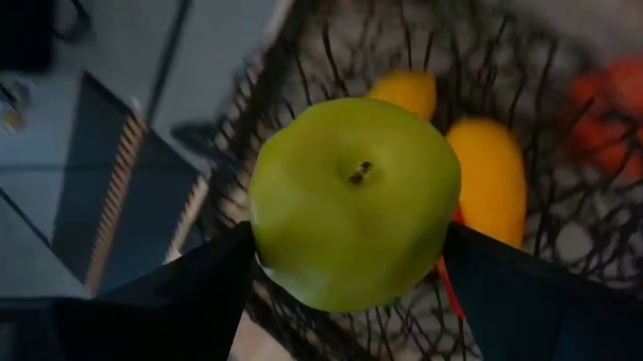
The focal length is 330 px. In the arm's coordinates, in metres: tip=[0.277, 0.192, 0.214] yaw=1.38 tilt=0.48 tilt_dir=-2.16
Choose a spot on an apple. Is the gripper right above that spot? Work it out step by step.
Apple: at (354, 201)
Where the gripper would land: (353, 240)
Gap right in the picture: about 0.007 m
Gap up in the picture: about 0.018 m
Picture right, in the arm's axes = (cos(yaw), sin(yaw)) = (cos(1.38), sin(1.38)) = (0.190, 0.982)
Picture up, in the arm's axes = (-sin(yaw), cos(yaw)) = (-0.982, 0.190)
Move = gap right * picture right + gap up * picture up = 0.007 * (0.190, 0.982) + 0.018 * (-0.982, 0.190) = (-0.016, 0.010) m
Goal = tip + move = (0.277, 0.192) + (-0.016, 0.010) = (0.261, 0.202) m
Distance to move = sqrt((-0.016)^2 + 0.010^2) = 0.019 m
Lined up (within 0.02 m)? 0.019 < 0.02, so yes
